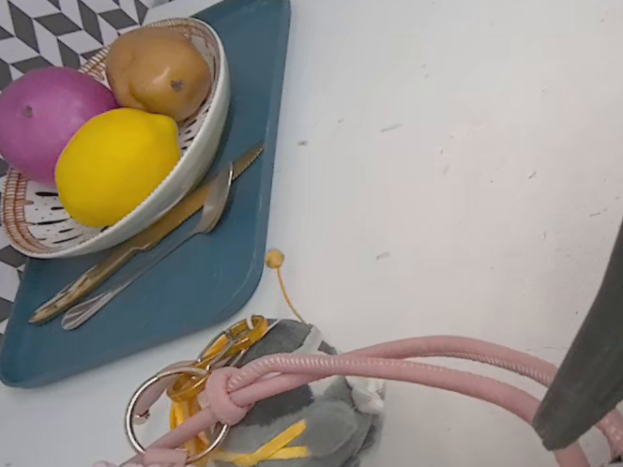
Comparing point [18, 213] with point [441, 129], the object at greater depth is point [18, 213].
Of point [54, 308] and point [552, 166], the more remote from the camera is point [54, 308].
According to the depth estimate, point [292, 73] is 511 mm from the camera.
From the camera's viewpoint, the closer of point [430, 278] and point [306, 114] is point [430, 278].
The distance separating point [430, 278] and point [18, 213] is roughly 346 mm.
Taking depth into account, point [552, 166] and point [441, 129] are 83 mm apart.
